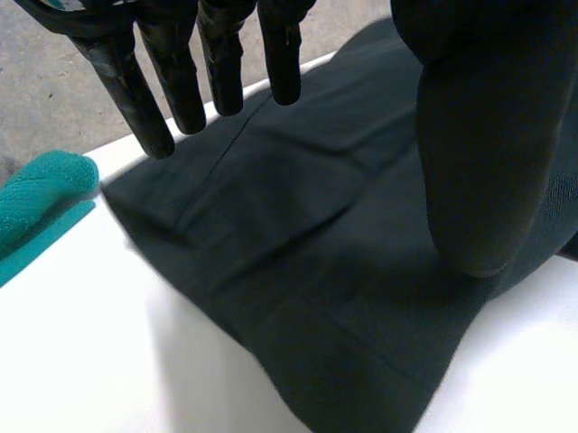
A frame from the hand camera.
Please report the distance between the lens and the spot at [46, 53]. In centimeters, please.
~53.8 centimeters

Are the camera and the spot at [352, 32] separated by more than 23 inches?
Yes

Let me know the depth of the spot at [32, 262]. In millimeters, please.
~282 millimeters

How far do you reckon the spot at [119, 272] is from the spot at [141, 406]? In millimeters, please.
~108 millimeters

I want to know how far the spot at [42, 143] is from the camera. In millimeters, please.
~576 millimeters

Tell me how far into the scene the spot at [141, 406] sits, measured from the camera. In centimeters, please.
~15.9 centimeters

